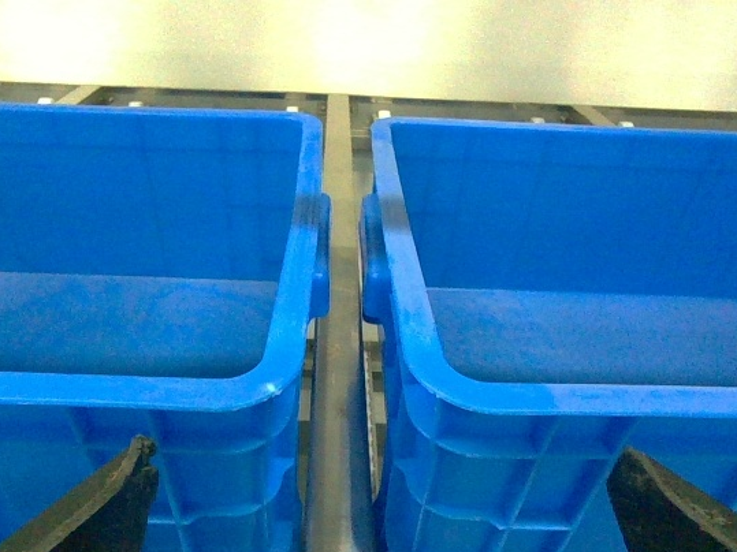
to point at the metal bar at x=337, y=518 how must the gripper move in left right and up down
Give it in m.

left: 0.008 / down: 0.174

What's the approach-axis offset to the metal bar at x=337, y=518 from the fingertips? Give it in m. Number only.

0.145

